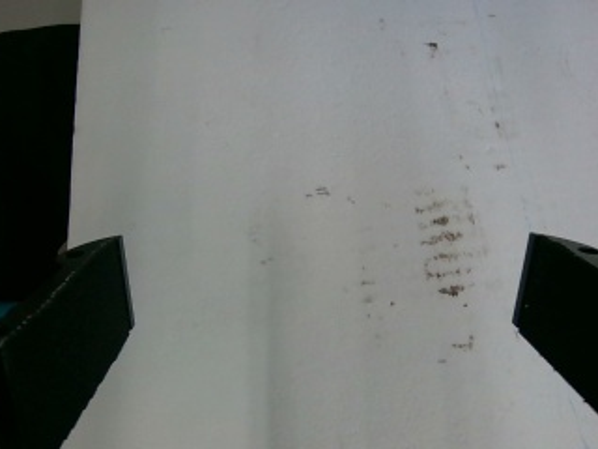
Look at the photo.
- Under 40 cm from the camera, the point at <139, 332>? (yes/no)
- yes
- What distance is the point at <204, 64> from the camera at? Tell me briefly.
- The depth is 28.4 cm.
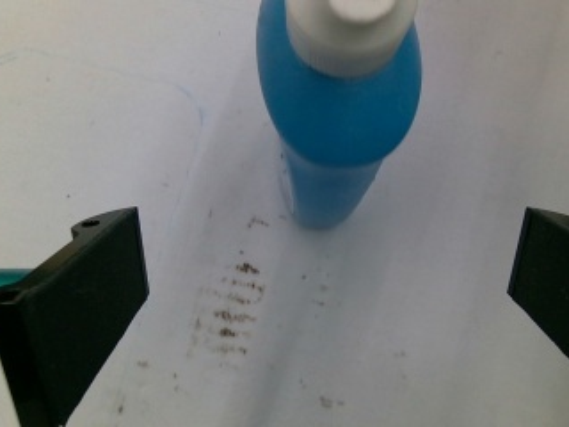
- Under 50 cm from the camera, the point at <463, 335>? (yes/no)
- yes
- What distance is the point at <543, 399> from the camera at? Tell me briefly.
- The depth is 25.0 cm.
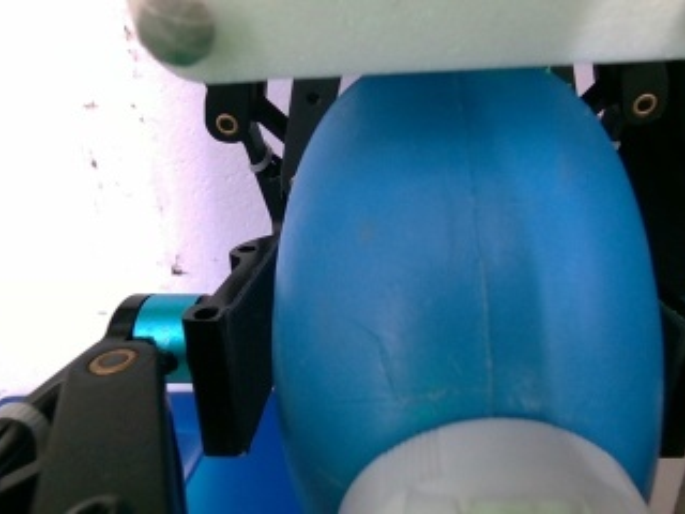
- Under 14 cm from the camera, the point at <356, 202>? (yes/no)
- yes
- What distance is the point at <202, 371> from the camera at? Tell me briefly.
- The depth is 8.1 cm.
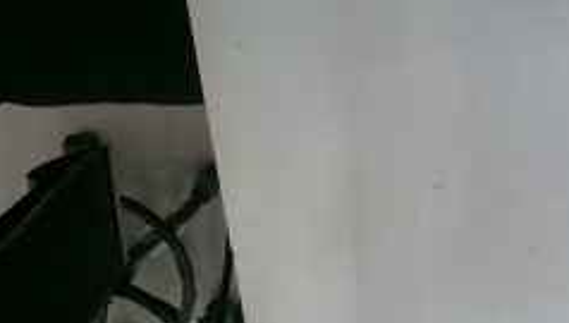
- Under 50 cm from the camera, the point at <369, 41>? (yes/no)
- yes
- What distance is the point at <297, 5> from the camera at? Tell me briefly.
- The depth is 21.8 cm.
